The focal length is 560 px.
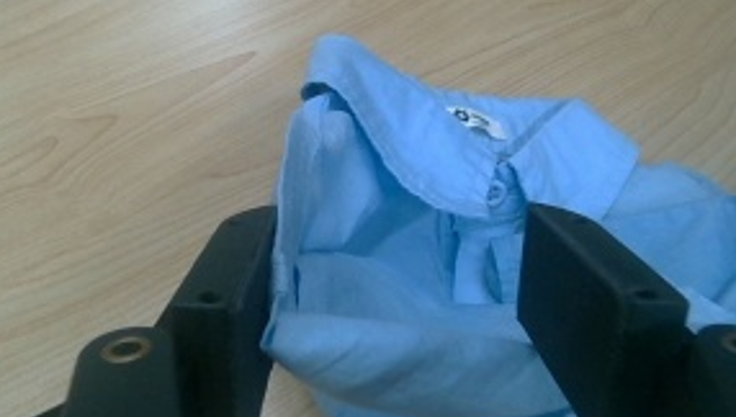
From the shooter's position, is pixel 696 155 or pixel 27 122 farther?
pixel 696 155

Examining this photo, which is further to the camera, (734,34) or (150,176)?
(734,34)

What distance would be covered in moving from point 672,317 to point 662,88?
0.267 m

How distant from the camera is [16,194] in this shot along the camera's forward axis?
8.10 inches

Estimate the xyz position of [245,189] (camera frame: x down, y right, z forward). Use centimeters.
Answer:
(-0.8, -5.0, 22.4)

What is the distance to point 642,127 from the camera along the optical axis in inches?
11.03

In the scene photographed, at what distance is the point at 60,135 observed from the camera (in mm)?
223

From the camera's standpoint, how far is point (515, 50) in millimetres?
298

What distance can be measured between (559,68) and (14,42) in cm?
26.6

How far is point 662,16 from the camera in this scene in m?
0.336

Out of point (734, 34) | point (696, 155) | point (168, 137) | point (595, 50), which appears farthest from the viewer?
point (734, 34)

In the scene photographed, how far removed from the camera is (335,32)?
0.930ft

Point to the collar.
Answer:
(467, 140)

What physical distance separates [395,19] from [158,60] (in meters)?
0.123

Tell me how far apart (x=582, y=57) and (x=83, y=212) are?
0.256 metres

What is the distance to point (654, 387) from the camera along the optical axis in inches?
2.95

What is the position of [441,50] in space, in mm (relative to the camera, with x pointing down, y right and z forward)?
(-81, 37, 289)

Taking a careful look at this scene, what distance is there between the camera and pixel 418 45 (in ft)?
0.944
